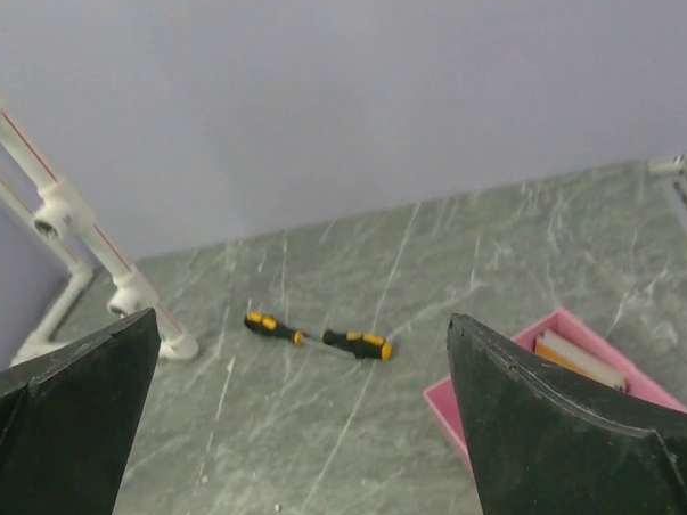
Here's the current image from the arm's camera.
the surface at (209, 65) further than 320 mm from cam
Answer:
yep
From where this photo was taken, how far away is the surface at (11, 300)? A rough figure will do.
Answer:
The distance from the camera to the surface at (11, 300) is 947 mm.
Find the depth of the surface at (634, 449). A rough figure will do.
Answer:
Relative to the camera, the surface at (634, 449) sits at a depth of 62 mm.
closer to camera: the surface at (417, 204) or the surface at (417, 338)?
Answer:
When the surface at (417, 204) and the surface at (417, 338) are compared by distance to the camera, the closer is the surface at (417, 338).
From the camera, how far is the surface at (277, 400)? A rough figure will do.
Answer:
The surface at (277, 400) lies at roughly 637 mm from the camera.
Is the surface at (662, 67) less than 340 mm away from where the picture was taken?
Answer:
nope
